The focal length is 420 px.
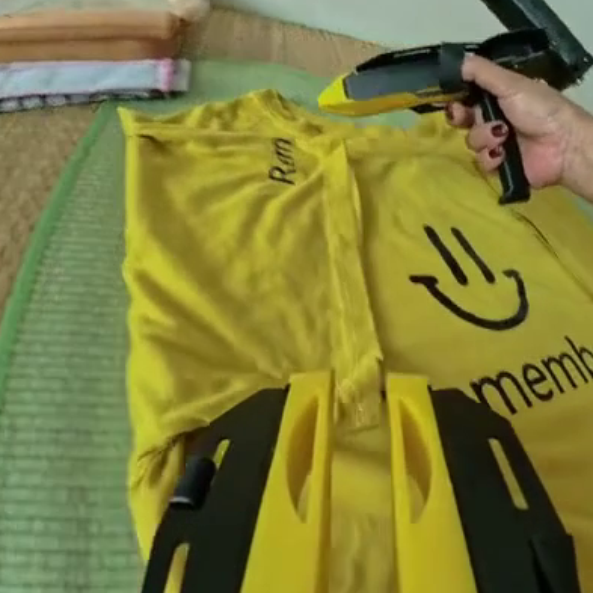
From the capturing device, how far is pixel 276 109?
0.842 metres

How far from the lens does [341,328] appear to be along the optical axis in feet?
1.696

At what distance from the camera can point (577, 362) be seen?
59.7 centimetres

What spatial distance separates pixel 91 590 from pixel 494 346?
0.576 meters

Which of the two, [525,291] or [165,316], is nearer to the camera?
[165,316]

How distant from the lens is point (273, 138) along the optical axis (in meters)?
0.755

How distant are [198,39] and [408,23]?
731mm

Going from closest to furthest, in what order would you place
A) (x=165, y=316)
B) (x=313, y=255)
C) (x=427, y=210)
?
(x=165, y=316) < (x=313, y=255) < (x=427, y=210)

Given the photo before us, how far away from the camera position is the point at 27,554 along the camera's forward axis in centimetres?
27.1

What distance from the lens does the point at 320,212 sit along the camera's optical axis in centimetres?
65.3

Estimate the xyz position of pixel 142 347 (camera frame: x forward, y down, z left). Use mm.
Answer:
(398, 45, 149)

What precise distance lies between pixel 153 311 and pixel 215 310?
6.8cm

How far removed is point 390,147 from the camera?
0.874 metres

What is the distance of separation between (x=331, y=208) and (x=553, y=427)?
0.462 m

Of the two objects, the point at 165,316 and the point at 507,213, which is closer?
the point at 165,316

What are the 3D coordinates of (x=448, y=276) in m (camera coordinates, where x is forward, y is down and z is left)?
(0.645, -0.037, -0.238)

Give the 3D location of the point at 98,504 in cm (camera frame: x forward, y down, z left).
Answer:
(31.4, 16.6, 17.6)

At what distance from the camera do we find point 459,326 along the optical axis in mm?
579

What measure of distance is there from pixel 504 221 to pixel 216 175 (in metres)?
0.576

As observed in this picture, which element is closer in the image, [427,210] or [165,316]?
[165,316]

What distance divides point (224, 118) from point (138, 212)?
1.121ft

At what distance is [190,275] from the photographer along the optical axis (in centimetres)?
48.7

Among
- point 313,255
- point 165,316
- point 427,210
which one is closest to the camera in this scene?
point 165,316
